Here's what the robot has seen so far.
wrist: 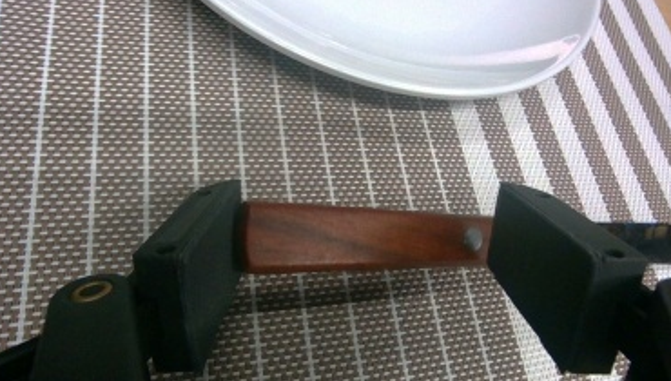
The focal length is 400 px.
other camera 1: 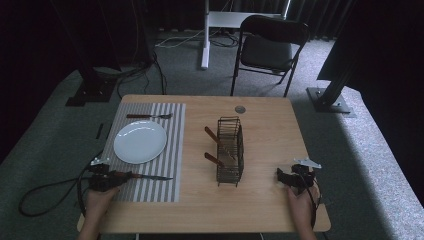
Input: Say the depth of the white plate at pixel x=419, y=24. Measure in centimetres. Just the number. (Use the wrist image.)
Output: 15.3
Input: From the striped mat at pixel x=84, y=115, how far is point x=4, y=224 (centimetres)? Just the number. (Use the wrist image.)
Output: 3.3
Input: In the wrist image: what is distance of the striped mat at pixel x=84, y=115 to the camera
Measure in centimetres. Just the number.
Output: 10.5
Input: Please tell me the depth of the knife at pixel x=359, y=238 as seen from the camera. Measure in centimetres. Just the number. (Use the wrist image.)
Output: 10.6
